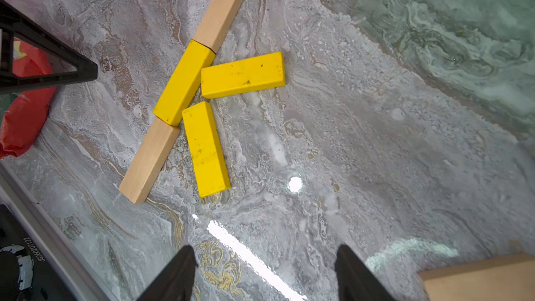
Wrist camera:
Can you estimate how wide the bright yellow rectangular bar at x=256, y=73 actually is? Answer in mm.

32 millimeters or so.

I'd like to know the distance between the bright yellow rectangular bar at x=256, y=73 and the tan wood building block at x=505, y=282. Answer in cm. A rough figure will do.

The distance is about 24 centimeters.

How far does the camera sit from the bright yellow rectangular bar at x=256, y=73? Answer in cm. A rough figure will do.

About 23 centimeters.

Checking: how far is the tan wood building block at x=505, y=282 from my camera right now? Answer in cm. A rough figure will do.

Estimated at 15 centimeters.

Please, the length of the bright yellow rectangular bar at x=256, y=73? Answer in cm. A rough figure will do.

close to 9 centimeters

